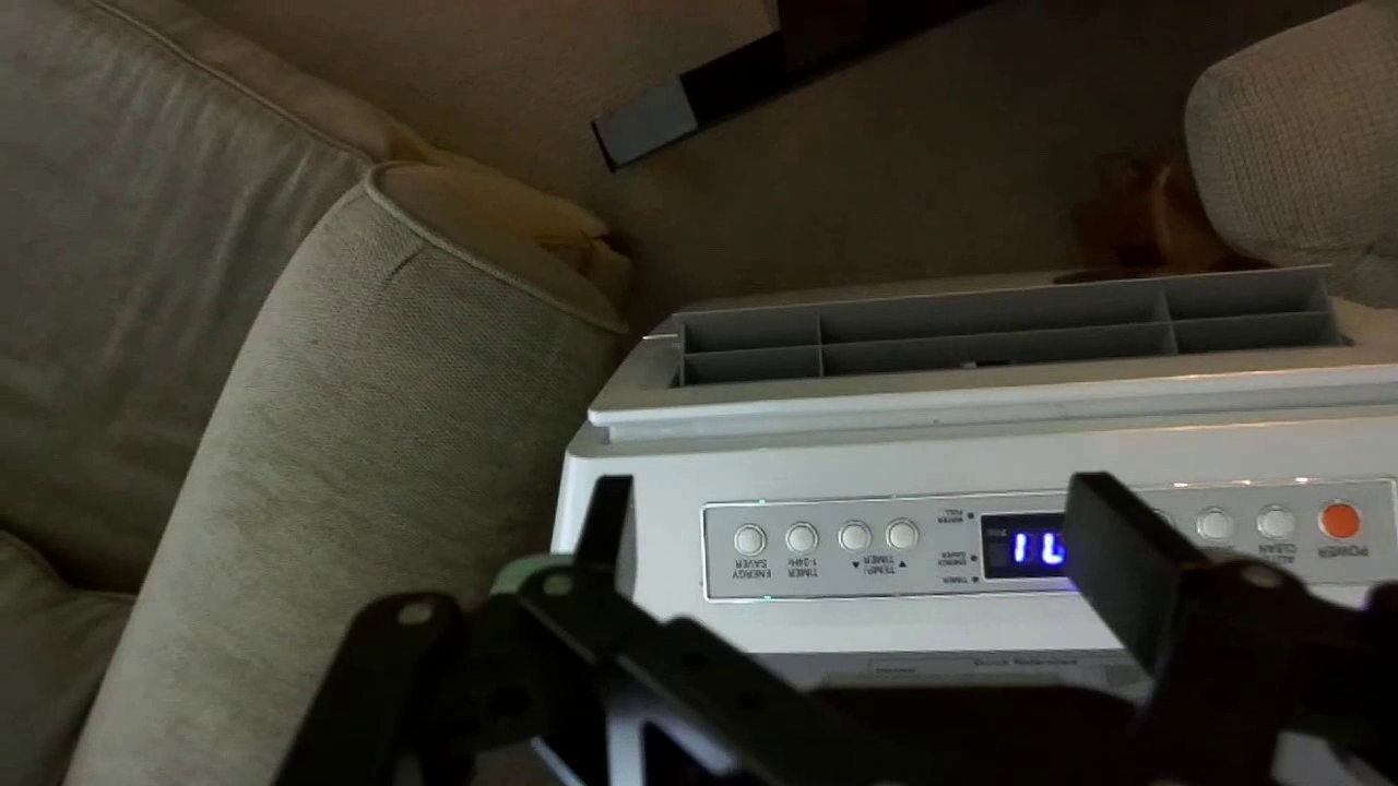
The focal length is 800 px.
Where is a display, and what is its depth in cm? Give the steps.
Position in the image: (1021, 536)
Opposite edges: (1022, 513), (1025, 577)
Size in the image = sqrt((1025 - 1022)^2 + (577 - 513)^2) = 64 px
Actual size ≈ 3.0 cm
Distance = focal length * actual size / size in the image = 800 * 3.0 / 64 = 37.5 cm
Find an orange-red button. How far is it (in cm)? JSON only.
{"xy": [1337, 516], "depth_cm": 36.7}
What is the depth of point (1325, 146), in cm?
66.4
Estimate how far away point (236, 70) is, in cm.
85.0
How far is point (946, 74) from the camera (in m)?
1.097
